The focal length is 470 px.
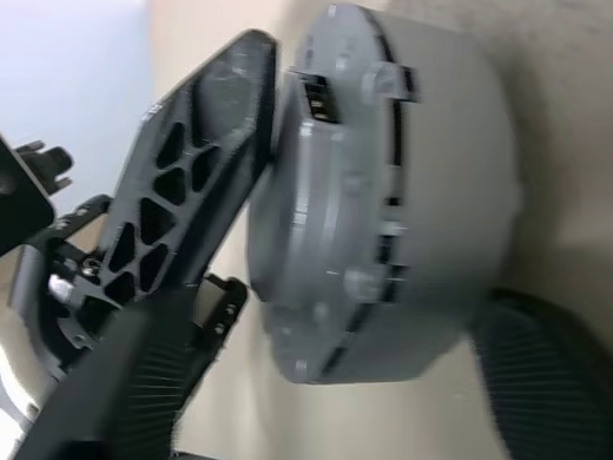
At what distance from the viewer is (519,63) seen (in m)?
0.097

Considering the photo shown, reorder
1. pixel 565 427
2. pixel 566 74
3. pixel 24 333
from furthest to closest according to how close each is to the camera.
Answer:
pixel 24 333 → pixel 566 74 → pixel 565 427

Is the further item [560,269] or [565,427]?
[560,269]

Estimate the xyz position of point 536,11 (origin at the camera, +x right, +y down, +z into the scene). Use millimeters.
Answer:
(44, -42, 94)

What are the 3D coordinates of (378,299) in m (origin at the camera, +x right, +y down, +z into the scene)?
(0.011, 0.011, 0.073)

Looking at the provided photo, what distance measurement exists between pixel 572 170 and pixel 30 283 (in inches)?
5.25

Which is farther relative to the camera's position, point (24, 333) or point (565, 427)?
point (24, 333)

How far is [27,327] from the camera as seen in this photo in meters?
0.130

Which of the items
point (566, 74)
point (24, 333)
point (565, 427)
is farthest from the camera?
point (24, 333)

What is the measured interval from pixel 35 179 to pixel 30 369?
0.065 metres

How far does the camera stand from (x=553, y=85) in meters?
0.092

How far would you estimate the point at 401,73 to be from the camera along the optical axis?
3.04 inches

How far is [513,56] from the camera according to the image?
98 mm

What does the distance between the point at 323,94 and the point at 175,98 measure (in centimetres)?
2.9

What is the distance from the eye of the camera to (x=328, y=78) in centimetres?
9.2

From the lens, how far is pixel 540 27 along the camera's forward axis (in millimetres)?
94

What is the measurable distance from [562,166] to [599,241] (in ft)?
0.050

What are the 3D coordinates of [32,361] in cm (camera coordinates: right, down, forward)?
(-8.4, 4.0, 13.4)

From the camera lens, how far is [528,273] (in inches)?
3.75

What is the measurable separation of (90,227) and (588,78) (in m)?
0.123

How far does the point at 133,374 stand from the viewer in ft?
0.208

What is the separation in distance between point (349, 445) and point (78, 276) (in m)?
0.110

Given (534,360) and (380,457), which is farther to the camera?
(380,457)
